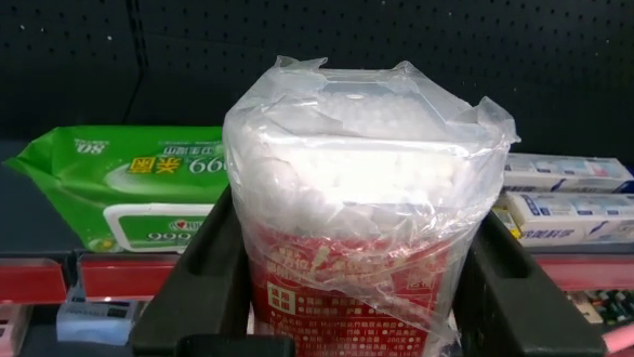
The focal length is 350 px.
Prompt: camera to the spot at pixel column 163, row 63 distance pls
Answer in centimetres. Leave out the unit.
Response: 47.5

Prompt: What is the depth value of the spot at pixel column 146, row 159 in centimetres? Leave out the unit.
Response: 24.1

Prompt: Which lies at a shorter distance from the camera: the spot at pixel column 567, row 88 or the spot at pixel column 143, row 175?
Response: spot at pixel column 143, row 175

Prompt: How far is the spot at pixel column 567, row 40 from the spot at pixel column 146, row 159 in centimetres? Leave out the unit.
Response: 59.3

